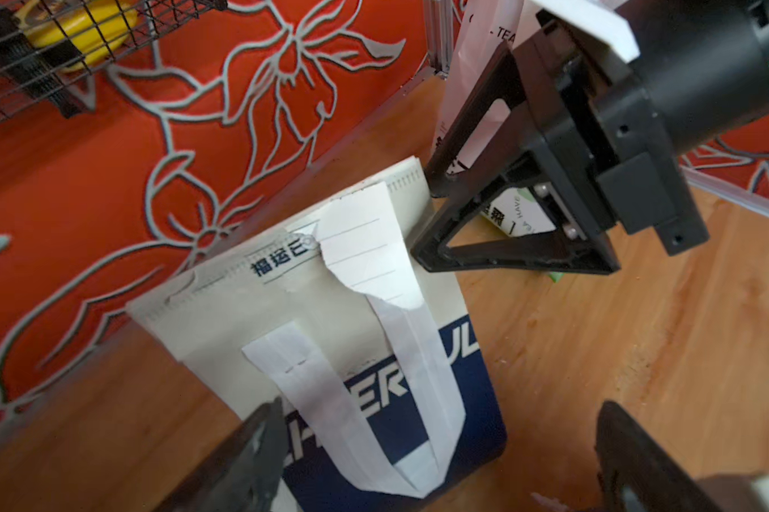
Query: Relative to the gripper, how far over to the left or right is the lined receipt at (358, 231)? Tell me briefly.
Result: For the lined receipt at (358, 231): 3.1 centimeters left.
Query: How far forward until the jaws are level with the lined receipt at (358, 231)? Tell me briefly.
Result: About 6.7 centimeters, forward only.
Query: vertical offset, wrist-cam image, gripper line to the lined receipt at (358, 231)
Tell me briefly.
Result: 1.2 centimeters up.
